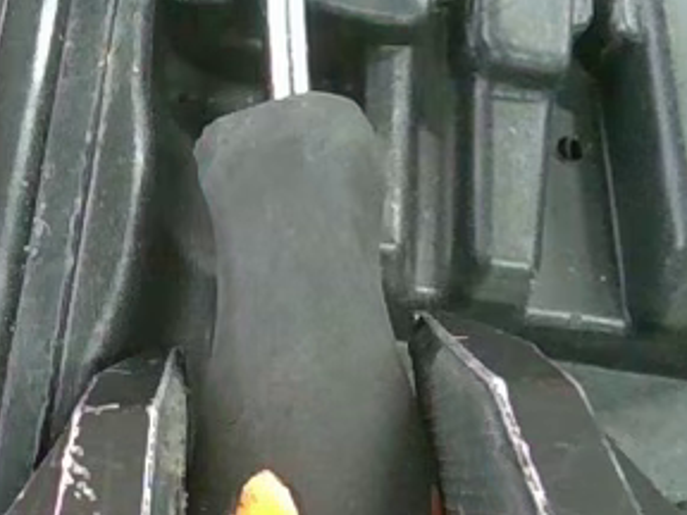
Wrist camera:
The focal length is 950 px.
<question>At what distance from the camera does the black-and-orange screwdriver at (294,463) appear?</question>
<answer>It's roughly 8.1 centimetres from the lens.</answer>
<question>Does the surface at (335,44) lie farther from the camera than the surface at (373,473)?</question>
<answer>Yes.</answer>
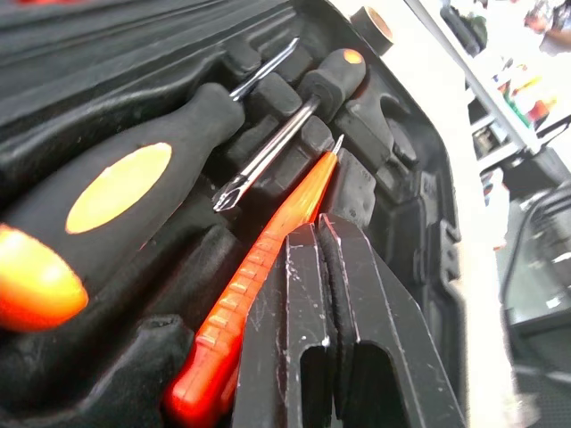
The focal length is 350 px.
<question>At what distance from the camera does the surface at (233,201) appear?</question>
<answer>It's roughly 10.4 centimetres from the lens.</answer>
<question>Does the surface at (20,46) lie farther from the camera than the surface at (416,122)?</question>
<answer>No.</answer>
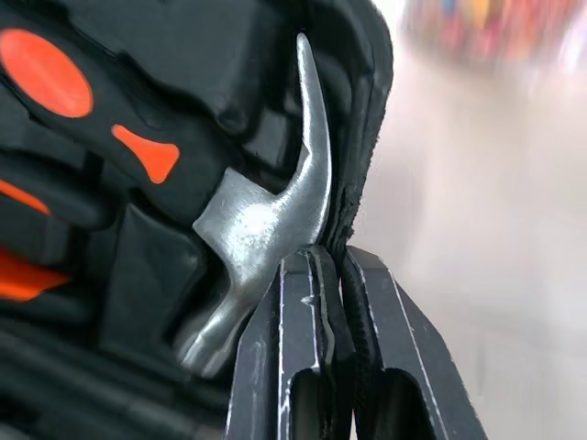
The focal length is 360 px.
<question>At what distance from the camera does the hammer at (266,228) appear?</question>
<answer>It's roughly 10.3 centimetres from the lens.</answer>
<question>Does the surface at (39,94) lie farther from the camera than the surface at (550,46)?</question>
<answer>No.</answer>
